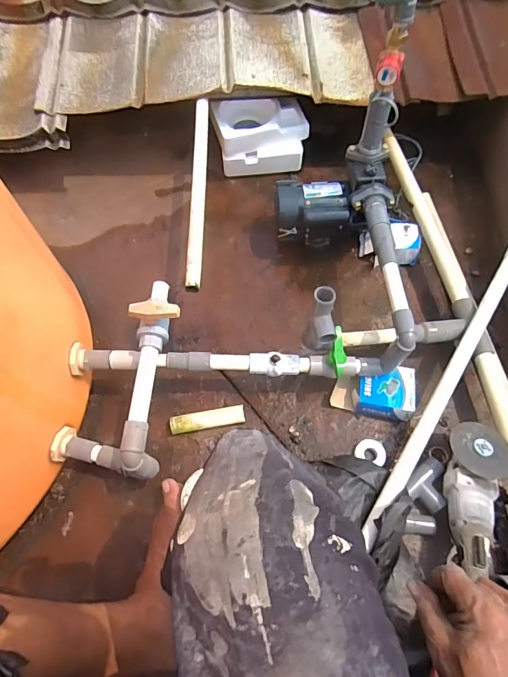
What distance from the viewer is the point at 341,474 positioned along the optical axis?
2.216ft

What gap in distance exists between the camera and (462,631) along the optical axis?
37.1 centimetres

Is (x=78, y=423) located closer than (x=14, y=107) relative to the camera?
Yes

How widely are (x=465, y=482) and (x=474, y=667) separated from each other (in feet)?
1.104

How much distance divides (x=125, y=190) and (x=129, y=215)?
0.263 ft

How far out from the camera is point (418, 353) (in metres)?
0.833

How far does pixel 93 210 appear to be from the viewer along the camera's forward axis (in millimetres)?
1051

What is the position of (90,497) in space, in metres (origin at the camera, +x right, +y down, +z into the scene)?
(-0.286, 0.278, 0.724)

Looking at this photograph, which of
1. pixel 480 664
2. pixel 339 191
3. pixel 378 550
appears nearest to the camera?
pixel 480 664

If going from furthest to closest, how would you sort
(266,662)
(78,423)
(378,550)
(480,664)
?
(78,423) > (378,550) > (480,664) > (266,662)

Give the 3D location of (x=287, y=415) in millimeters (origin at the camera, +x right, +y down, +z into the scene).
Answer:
(63, 146, 784)

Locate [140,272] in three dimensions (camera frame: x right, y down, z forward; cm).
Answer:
(-25.9, -15.0, 94.1)

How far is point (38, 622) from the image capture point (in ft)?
1.406

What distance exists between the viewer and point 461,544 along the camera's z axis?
61.1cm

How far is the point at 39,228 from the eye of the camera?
99.7cm

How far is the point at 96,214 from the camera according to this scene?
104.7 cm

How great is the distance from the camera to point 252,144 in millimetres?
995

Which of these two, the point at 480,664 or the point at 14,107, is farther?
the point at 14,107

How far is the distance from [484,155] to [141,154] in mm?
876

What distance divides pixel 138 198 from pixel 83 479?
0.693 meters

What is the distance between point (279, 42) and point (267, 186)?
337 mm

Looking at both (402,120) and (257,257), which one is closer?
(257,257)

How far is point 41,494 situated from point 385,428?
61.0 cm
